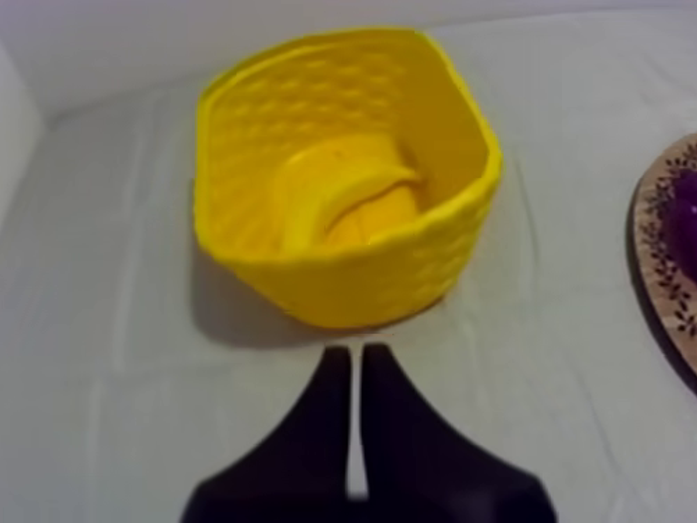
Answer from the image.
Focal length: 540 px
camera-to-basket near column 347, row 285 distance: 325 mm
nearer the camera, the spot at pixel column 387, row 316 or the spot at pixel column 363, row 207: the spot at pixel column 387, row 316
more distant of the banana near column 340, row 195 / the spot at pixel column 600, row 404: the banana near column 340, row 195
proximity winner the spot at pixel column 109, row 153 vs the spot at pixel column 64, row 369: the spot at pixel column 64, row 369
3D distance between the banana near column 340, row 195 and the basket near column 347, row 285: 144 mm
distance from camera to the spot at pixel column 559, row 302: 378 mm
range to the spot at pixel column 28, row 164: 613 mm
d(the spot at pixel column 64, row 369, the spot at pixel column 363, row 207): 294 mm
